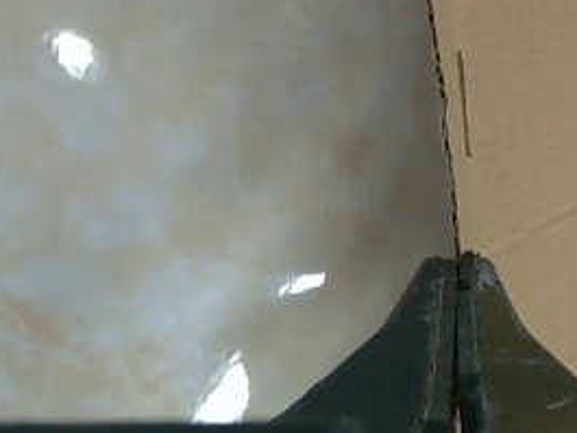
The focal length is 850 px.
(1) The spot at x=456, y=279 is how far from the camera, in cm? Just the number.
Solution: 13.0
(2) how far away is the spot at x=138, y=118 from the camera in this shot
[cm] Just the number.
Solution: 27.7
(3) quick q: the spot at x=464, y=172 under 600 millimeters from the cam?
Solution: yes
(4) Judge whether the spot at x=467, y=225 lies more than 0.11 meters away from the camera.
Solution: yes
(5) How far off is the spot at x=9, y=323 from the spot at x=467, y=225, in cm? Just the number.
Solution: 14.2
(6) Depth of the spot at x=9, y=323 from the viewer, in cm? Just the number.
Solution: 27.9
